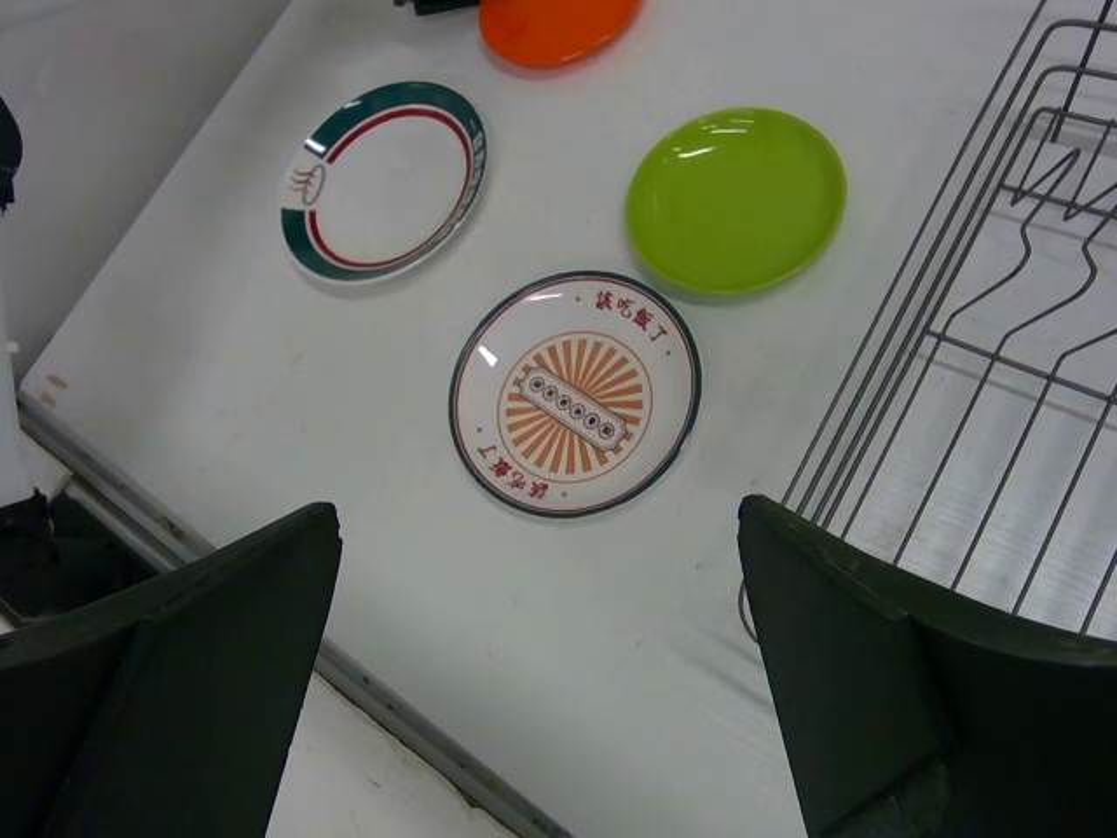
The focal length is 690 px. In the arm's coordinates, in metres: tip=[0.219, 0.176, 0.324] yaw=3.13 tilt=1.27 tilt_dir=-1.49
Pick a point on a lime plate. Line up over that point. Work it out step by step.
Lime plate: at (735, 208)
Spot straight below the gripper: (698, 630)
Offset right in the image ~ 0.052 m
Offset up in the image ~ 0.287 m
Image right, in the arm's axes = (cos(yaw), sin(yaw)) = (cos(3.13), sin(3.13)) = (-1.000, 0.012)
Image up, in the arm's axes = (-sin(yaw), cos(yaw)) = (-0.012, -1.000)
Move = offset right * image right + offset up * image up = 0.052 * (-1.000, 0.012) + 0.287 * (-0.012, -1.000) = (-0.055, -0.286) m
New position = tip + move = (0.219, 0.176) + (-0.055, -0.286) = (0.164, -0.110) m
Length of the move = sqrt((-0.055)**2 + (-0.286)**2) = 0.291 m
Lined up before the move (within 0.02 m)? 0.291 >= 0.02, so no
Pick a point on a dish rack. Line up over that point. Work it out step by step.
Dish rack: at (960, 461)
Spot straight below the gripper: (698, 630)
Offset right in the image ~ 0.161 m
Offset up in the image ~ 0.089 m
Image right, in the arm's axes = (cos(yaw), sin(yaw)) = (cos(3.13), sin(3.13)) = (-1.000, 0.012)
Image up, in the arm's axes = (-sin(yaw), cos(yaw)) = (-0.012, -1.000)
Move = offset right * image right + offset up * image up = 0.161 * (-1.000, 0.012) + 0.089 * (-0.012, -1.000) = (-0.162, -0.087) m
New position = tip + move = (0.219, 0.176) + (-0.162, -0.087) = (0.057, 0.089) m
Length of the move = sqrt((-0.162)**2 + (-0.087)**2) = 0.184 m
Lined up before the move (within 0.02 m)? 0.184 >= 0.02, so no
